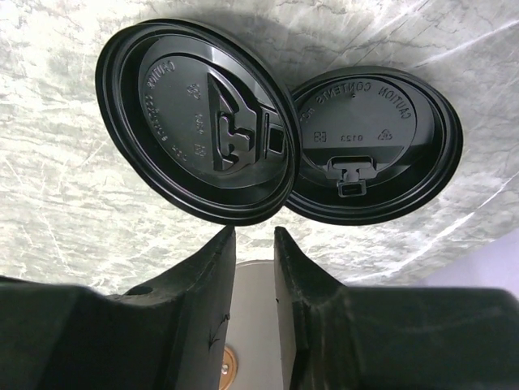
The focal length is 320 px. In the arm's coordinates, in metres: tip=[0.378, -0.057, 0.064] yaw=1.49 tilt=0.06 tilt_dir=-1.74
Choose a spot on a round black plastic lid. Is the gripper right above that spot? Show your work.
Round black plastic lid: pixel (383, 137)
Going straight down, the gripper lands at: (255, 219)
Offset right in the image ~ 0.059 m
Offset up in the image ~ 0.025 m
Image right, in the arm's axes = (cos(yaw), sin(yaw)) = (cos(1.49), sin(1.49)) = (0.081, 0.997)
Image up, in the arm's axes = (-sin(yaw), cos(yaw)) = (-0.997, 0.081)
Move = offset right * image right + offset up * image up = 0.059 * (0.081, 0.997) + 0.025 * (-0.997, 0.081) = (-0.020, 0.061) m
Target = tip + move = (0.378, -0.057) + (-0.020, 0.061) = (0.358, 0.004) m
Distance to move = sqrt((-0.020)**2 + 0.061**2) = 0.064 m
Lined up (within 0.02 m)? 0.064 >= 0.02, so no
